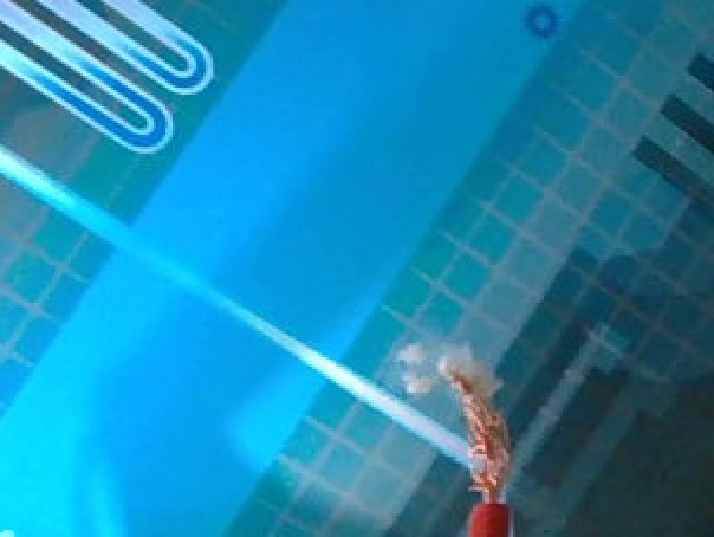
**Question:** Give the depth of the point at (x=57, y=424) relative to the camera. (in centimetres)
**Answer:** 73.0 cm

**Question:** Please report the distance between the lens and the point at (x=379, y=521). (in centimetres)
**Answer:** 75.6 cm

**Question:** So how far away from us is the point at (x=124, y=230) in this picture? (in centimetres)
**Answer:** 72.2 cm

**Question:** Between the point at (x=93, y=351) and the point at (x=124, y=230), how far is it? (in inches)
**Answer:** 3.7 in

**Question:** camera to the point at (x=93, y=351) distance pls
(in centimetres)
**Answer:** 72.7 cm

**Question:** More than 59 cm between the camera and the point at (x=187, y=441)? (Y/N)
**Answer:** Y

